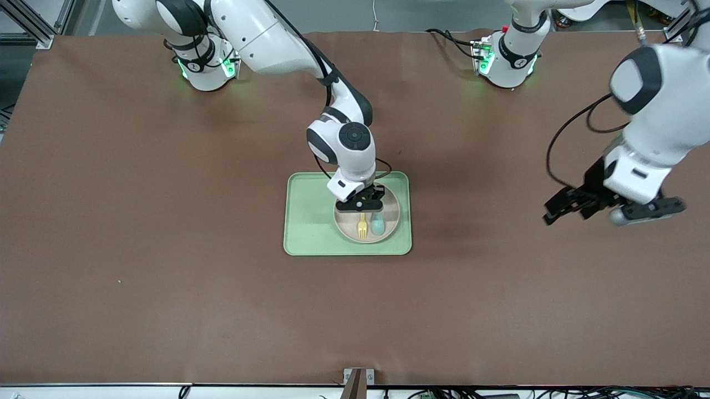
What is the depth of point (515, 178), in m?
1.16
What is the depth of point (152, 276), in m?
1.07
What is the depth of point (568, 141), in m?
1.21
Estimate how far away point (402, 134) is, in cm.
122.8
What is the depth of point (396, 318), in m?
1.02
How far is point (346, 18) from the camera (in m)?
2.50
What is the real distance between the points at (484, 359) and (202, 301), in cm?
79.6
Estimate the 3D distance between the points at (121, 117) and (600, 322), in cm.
163.5
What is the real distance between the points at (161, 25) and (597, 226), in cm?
138.5
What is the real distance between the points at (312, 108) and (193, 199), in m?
0.49
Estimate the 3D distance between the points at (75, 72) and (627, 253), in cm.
194.2
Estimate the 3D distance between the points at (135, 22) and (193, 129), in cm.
37.6
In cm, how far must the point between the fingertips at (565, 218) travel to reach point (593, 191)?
12.4
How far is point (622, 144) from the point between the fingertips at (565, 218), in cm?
21.8
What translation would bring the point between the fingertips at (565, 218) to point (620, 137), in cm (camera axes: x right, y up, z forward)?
-1.3, 13.5, -17.2
